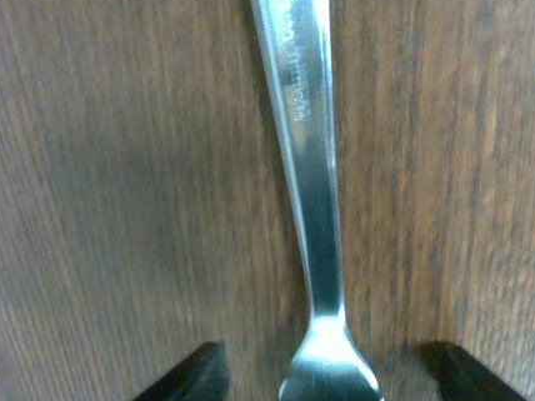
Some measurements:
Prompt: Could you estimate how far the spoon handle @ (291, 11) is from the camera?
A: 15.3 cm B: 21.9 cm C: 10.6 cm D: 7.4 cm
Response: D

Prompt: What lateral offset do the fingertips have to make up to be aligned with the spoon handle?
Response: 0.7 cm to the left

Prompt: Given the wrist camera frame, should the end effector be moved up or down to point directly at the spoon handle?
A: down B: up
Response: B

